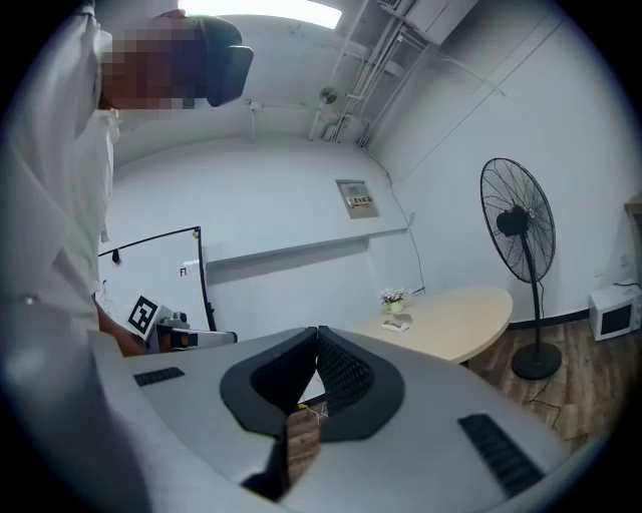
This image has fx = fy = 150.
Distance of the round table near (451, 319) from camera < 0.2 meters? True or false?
False.
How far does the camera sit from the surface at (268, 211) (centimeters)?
134.5 centimeters.
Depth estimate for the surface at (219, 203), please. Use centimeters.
122.5 centimeters.
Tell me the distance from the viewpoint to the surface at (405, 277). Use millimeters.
1673 millimeters.
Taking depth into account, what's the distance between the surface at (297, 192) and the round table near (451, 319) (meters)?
1.594 meters.
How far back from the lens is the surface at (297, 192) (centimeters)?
150.6 centimeters.
